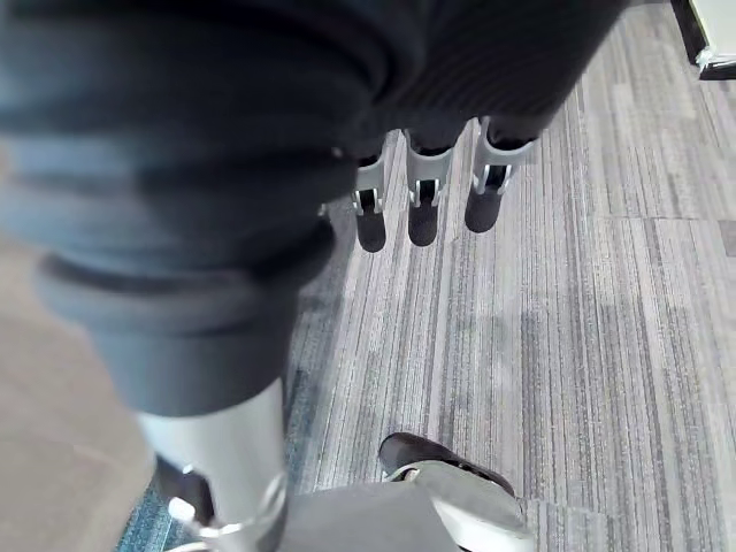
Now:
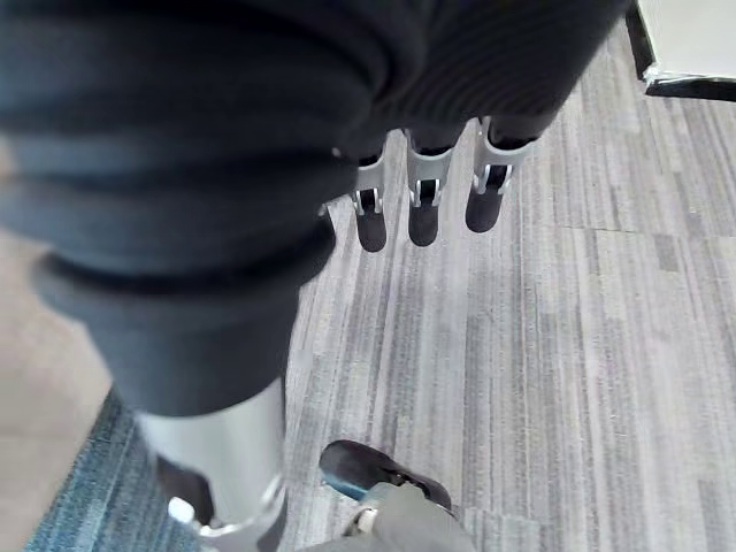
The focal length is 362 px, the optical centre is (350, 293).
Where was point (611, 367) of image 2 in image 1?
[678, 358]
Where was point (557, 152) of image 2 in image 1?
[608, 142]
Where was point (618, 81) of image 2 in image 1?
[669, 67]
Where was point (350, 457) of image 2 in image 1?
[408, 448]
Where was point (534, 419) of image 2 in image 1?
[597, 411]
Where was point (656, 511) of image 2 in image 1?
[730, 504]
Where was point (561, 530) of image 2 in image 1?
[630, 523]
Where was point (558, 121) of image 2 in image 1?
[608, 111]
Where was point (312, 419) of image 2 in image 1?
[369, 411]
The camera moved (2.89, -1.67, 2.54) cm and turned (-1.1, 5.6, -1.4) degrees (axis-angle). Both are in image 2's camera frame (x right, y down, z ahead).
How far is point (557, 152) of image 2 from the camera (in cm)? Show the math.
Match in image 1: (608, 142)
Lens distortion: small
With the camera's turn undone = (608, 142) rotated by (1.1, -5.6, 1.4) degrees = (563, 149)
Parallax in x = 563 - 557 = 6 px, too small to triangulate
Depth by eye ~ 73.2 cm
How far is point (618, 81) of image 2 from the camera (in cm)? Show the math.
Match in image 1: (669, 67)
Lens distortion: small
With the camera's turn undone = (669, 67) rotated by (1.1, -5.6, 1.4) degrees = (619, 82)
Parallax in x = 619 - 618 = 1 px, too small to triangulate
Depth by eye ~ 79.9 cm
